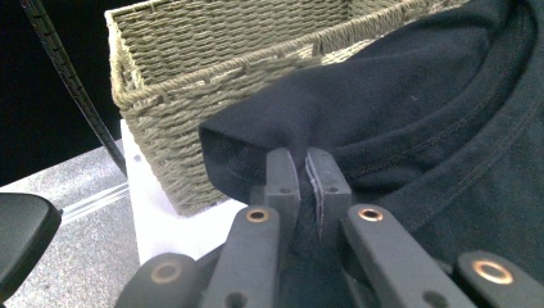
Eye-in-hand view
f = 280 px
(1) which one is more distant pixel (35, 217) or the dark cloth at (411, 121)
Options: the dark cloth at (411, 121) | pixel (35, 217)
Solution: pixel (35, 217)
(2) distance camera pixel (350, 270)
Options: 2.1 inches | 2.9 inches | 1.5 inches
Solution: 2.9 inches
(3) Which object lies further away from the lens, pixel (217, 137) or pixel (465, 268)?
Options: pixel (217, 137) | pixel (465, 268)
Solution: pixel (217, 137)
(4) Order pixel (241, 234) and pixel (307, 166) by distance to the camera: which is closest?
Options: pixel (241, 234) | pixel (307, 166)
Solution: pixel (241, 234)
